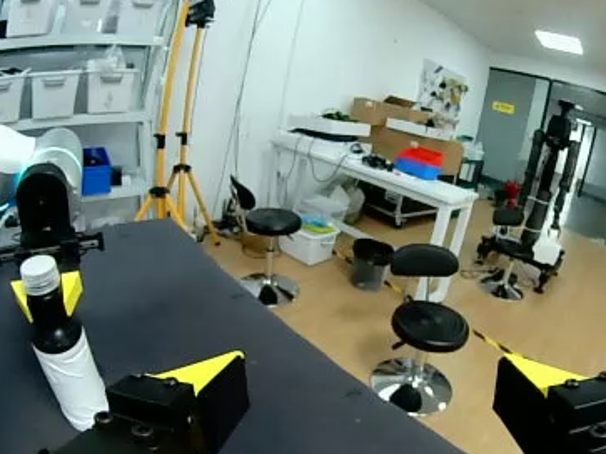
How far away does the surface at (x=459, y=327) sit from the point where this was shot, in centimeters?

121.4 centimeters

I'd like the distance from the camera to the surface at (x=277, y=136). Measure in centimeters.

266.6 centimeters

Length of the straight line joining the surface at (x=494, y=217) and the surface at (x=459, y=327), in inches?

60.5 inches

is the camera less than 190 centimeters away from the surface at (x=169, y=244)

yes

